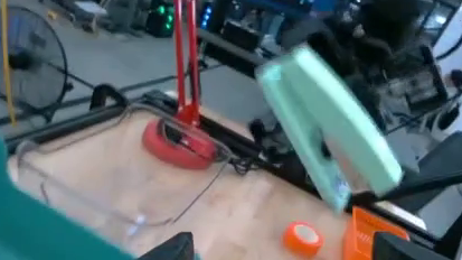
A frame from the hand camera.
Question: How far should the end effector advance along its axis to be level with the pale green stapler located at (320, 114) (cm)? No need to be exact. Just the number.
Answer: 14

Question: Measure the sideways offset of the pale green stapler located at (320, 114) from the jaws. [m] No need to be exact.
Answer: right by 0.04

